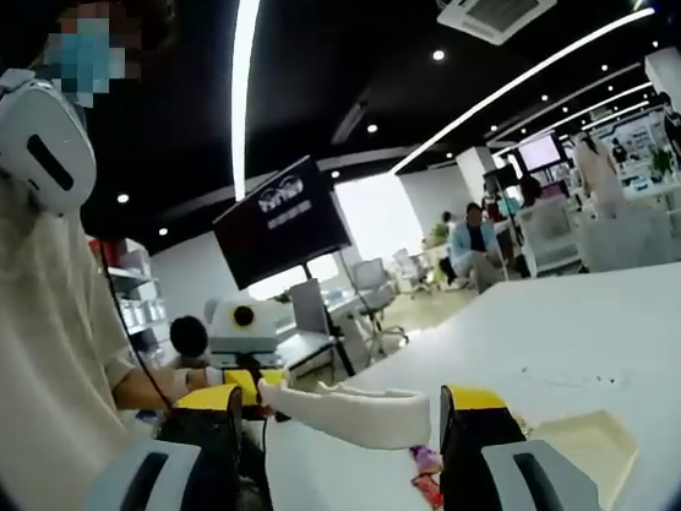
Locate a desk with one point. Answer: (556, 332)
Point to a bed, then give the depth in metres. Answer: This photo doesn't show any bed.
